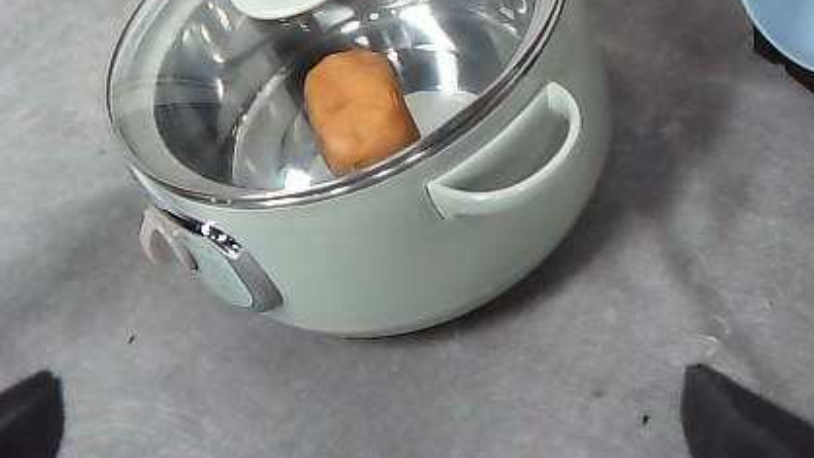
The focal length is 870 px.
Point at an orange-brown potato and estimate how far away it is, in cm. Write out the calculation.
Location: (363, 121)
Endpoints: (313, 125), (399, 90)
Span in the image = sqrt((399 - 313)^2 + (125 - 90)^2) = 93 px
Actual span ≈ 4.8 cm
Depth = focal length * actual span / span in the image = 870 * 4.8 / 93 = 44.9 cm
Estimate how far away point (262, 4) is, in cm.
40.1
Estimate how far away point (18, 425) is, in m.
0.106
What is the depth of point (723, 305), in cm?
41.4
